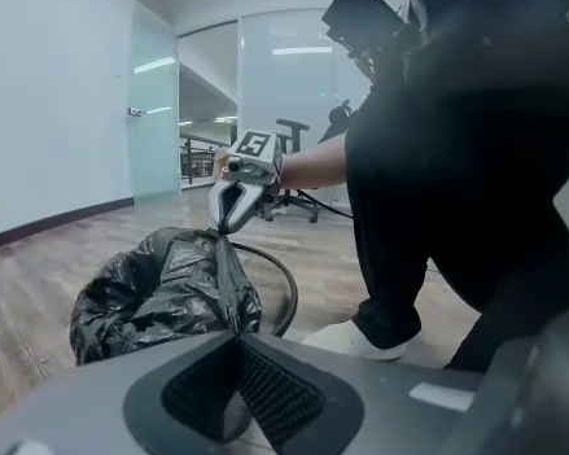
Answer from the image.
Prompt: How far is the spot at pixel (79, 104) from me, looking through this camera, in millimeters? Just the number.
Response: 956

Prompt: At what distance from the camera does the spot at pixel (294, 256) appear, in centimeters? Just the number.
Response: 96.4

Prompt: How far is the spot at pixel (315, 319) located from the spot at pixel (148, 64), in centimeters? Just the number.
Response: 305.9

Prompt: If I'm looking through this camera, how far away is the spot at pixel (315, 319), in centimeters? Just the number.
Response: 54.7

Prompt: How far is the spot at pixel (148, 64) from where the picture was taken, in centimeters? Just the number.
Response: 163.1

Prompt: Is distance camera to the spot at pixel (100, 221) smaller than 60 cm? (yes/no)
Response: No

